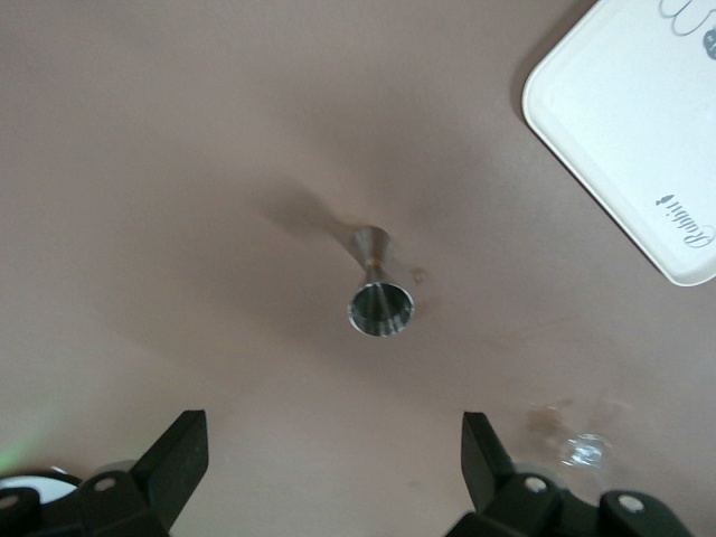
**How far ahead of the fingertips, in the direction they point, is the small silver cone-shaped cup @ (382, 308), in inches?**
6.5 in

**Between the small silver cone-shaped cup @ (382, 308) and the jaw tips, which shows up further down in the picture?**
the jaw tips

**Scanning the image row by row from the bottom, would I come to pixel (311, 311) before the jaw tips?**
no

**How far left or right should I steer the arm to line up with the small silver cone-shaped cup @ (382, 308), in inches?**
1.0 in to the right

